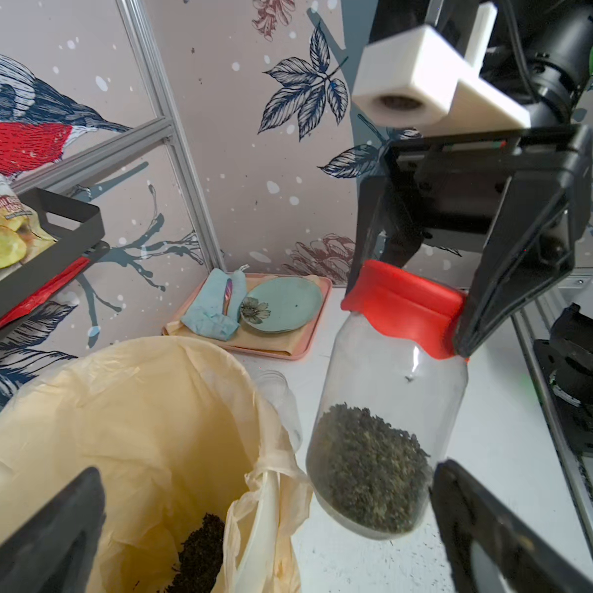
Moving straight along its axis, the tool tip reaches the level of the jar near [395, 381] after 6.5 cm.
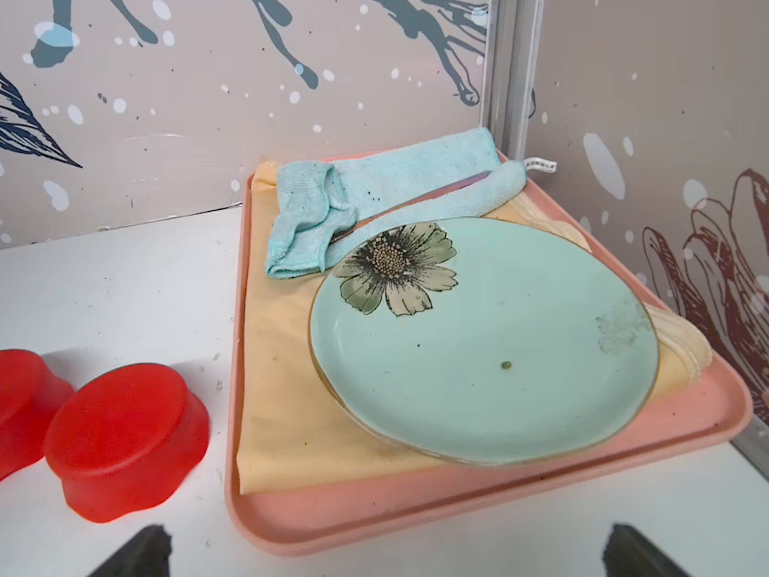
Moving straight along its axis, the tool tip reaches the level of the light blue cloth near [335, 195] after 32.7 cm.
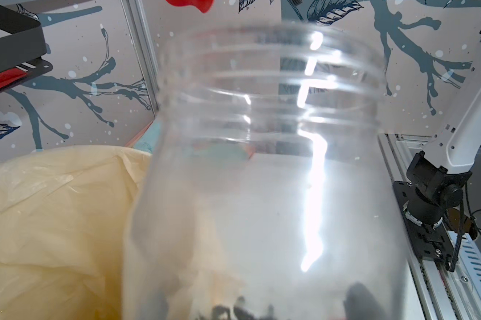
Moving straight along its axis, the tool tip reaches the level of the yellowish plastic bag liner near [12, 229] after 12.1 cm.
